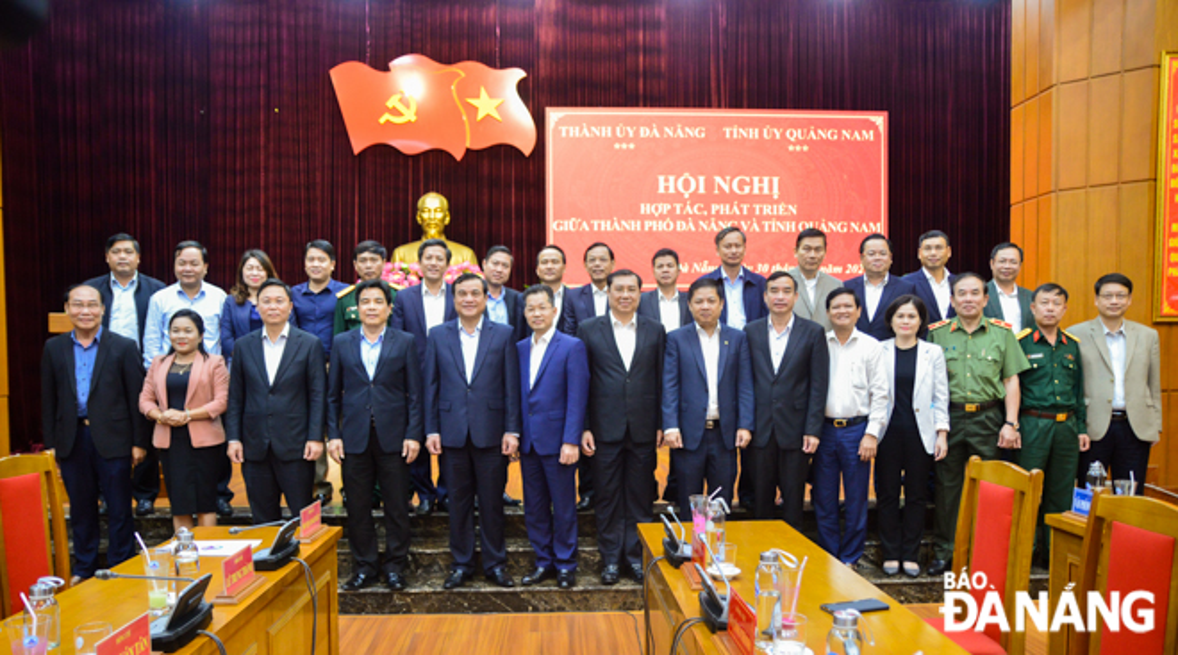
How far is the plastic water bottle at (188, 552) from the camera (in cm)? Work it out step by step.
Opposite edges: (185, 527), (188, 577)
Actual size ≈ 12.5 cm
Apparent size = sqrt((188 - 185)^2 + (577 - 527)^2) = 50 px
Focal length ≈ 700 px
Distance = focal length * actual size / apparent size = 700 * 12.5 / 50 = 175.0 cm
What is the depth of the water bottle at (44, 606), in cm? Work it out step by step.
Opposite edges: (51, 575), (48, 653)
Actual size ≈ 14.6 cm
Apparent size = sqrt((51 - 48)^2 + (653 - 575)^2) = 78 px
Distance = focal length * actual size / apparent size = 700 * 14.6 / 78 = 131.0 cm
